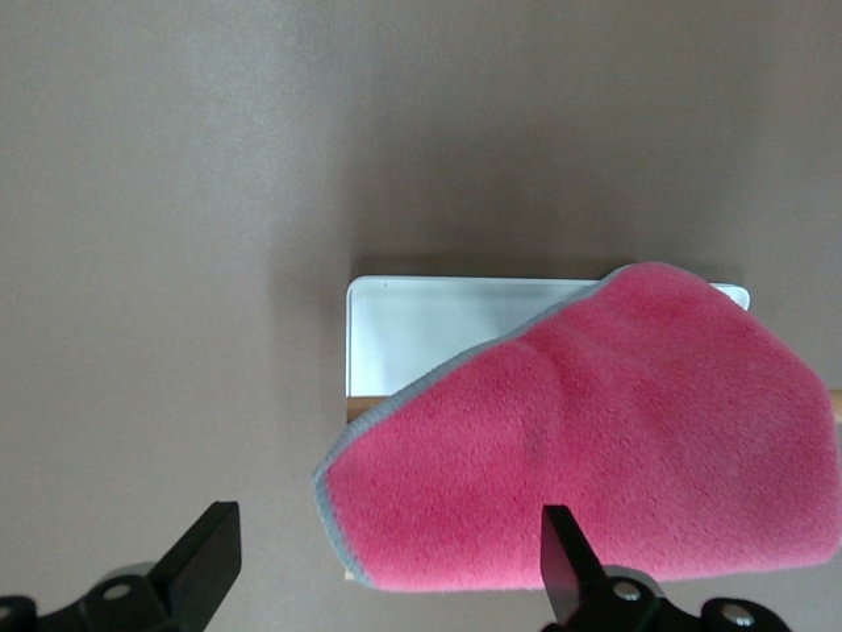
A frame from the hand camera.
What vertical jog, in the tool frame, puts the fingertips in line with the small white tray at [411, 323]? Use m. Shift 0.051 m up.
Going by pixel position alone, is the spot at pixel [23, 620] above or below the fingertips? The spot at pixel [23, 620] appears below the fingertips in the frame.
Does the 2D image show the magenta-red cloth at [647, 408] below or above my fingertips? The magenta-red cloth at [647, 408] appears above the fingertips in the 2D image.
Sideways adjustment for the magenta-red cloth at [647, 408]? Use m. Just about 0.095 m right.
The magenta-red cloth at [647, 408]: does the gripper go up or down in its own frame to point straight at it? The gripper should go up.
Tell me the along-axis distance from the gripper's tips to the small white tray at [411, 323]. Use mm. Something like 120 mm.
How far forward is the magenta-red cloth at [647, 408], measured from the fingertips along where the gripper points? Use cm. Around 3.1 cm to go.
